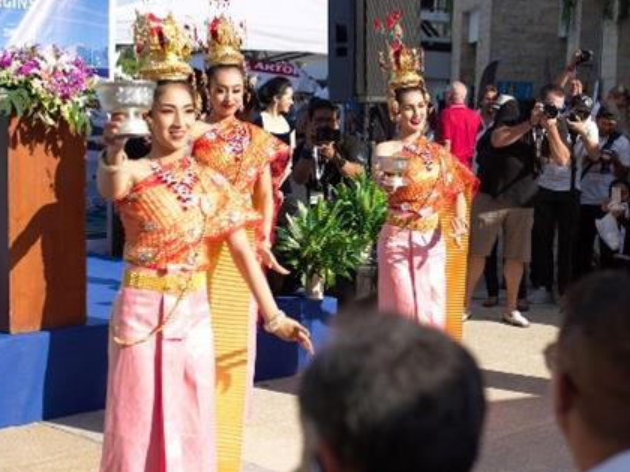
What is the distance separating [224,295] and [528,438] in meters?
1.77

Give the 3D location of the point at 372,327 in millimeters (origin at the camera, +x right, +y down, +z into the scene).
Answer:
(74, 117, 1501)

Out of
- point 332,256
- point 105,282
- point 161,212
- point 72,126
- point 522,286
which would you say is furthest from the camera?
point 522,286

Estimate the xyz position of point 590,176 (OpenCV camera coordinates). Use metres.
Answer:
(2.30, -0.50, 9.80)

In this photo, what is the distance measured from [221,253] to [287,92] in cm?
260

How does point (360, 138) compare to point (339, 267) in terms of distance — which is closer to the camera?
point (339, 267)

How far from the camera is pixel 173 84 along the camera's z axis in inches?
160

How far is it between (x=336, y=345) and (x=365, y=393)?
0.09m

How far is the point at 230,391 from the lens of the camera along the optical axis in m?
4.63

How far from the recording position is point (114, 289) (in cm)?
794

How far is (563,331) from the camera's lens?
6.07ft

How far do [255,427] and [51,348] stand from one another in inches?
41.1

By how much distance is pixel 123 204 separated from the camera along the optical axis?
3.85m

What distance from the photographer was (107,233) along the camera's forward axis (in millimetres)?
10011

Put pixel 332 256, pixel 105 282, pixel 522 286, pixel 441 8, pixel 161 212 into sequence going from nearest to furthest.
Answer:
pixel 161 212 < pixel 332 256 < pixel 105 282 < pixel 522 286 < pixel 441 8

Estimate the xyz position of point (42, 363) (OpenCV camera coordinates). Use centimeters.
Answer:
(-129, 60, 564)

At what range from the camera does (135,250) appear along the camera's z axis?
3.90 m

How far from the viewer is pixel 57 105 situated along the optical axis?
5375 millimetres

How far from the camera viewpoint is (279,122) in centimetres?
712

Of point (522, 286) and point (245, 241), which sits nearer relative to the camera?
point (245, 241)

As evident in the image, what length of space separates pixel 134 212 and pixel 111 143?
0.28 m

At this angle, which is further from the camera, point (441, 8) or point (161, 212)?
point (441, 8)

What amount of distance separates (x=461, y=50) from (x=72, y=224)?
65.2 ft
